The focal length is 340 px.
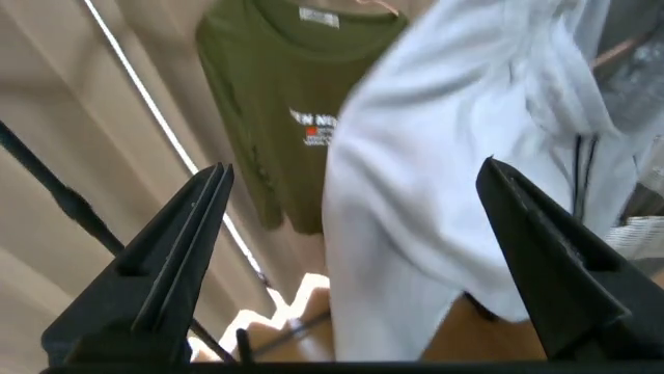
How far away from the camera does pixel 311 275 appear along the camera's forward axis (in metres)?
1.235

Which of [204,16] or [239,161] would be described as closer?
[204,16]

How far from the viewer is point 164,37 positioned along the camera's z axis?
0.575 metres

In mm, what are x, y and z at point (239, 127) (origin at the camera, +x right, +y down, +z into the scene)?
(-189, -128, 716)

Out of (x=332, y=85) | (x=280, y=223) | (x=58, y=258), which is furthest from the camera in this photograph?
(x=280, y=223)

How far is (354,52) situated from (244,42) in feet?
0.646

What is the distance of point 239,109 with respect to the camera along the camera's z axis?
0.685 m

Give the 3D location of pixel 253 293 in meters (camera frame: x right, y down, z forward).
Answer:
(-0.245, 0.346, 1.106)

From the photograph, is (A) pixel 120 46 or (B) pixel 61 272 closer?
(A) pixel 120 46

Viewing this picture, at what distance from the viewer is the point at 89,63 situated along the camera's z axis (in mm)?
560

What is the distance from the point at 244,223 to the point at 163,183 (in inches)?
8.94

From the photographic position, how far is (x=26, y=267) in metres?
0.712

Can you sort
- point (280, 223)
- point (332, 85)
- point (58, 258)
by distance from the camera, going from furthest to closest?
1. point (280, 223)
2. point (58, 258)
3. point (332, 85)

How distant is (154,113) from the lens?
25.51 inches

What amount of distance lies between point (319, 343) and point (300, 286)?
20.4cm

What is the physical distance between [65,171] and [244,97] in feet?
1.195

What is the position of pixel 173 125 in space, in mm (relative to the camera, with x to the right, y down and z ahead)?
(-308, -125, 672)

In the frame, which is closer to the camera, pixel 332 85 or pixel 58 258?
pixel 332 85

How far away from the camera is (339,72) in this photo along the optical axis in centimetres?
51.3

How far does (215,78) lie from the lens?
63.7 cm

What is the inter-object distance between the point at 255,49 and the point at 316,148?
207 mm

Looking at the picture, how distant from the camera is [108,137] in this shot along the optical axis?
2.259 feet

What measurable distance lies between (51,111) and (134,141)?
14.4cm
